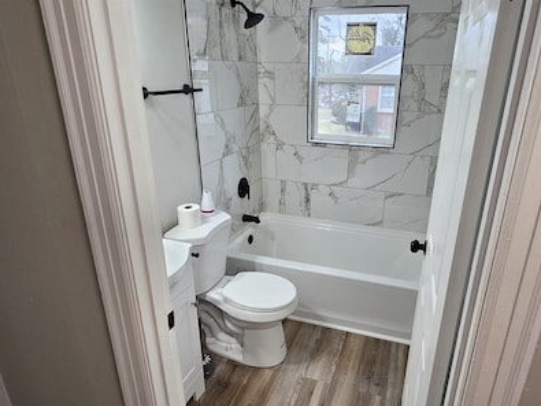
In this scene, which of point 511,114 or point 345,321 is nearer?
point 511,114

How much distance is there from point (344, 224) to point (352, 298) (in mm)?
779

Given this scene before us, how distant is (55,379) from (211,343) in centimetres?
114

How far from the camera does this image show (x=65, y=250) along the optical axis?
0.83 metres

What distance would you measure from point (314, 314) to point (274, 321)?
20.8 inches

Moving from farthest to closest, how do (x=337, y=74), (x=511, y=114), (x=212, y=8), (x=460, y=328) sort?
(x=337, y=74)
(x=212, y=8)
(x=460, y=328)
(x=511, y=114)

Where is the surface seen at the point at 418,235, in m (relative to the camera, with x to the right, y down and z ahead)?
(1.08, 0.23, 2.55)

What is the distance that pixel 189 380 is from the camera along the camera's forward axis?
171 centimetres

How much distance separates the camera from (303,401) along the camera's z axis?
1.75 meters

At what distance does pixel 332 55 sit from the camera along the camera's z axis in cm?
254

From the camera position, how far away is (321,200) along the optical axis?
2858 millimetres

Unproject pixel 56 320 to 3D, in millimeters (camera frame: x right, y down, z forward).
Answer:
(-496, 277, 934)

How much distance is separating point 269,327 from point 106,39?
159cm

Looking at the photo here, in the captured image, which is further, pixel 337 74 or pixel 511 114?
pixel 337 74

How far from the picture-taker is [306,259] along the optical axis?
2.93 m

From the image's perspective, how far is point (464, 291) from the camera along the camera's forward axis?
70cm

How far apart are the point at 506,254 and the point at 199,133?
73.9 inches

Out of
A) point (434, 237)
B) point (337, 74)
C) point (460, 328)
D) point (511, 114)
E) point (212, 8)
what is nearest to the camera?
point (511, 114)

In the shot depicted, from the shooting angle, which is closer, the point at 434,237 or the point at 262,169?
the point at 434,237

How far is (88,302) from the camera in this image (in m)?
0.87

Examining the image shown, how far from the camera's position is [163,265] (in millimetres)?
897

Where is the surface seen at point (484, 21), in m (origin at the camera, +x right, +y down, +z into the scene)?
(0.41, -0.34, 0.65)

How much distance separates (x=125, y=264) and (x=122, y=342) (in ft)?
0.71
